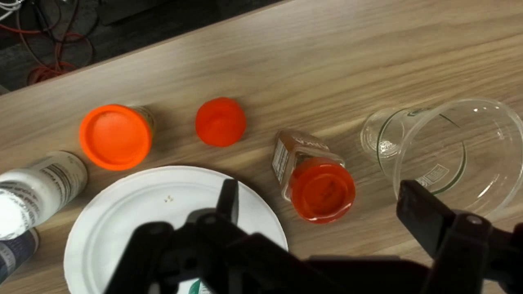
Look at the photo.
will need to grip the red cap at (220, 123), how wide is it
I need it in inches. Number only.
1.7
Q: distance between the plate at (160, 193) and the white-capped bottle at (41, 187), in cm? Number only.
9.9
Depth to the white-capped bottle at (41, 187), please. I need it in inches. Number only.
8.8
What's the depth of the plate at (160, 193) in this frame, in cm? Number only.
29.7
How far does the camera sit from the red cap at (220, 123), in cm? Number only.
24.1
